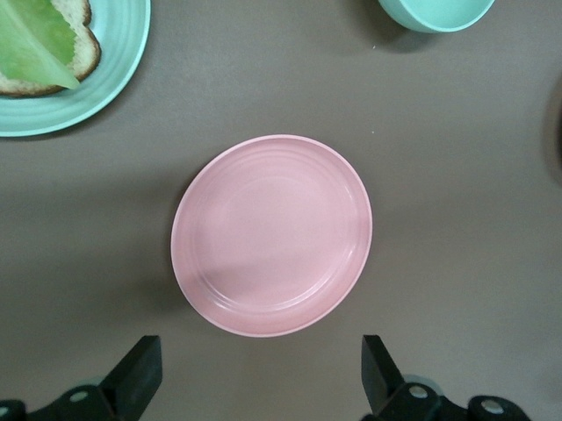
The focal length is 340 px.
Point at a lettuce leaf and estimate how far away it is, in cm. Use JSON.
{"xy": [38, 37], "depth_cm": 20.7}
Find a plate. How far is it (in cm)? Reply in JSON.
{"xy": [272, 230], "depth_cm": 34.0}
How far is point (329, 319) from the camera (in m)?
0.392
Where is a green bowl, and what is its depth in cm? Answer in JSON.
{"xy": [450, 13], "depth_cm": 32.0}
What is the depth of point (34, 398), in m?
0.298
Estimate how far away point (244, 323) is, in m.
0.336
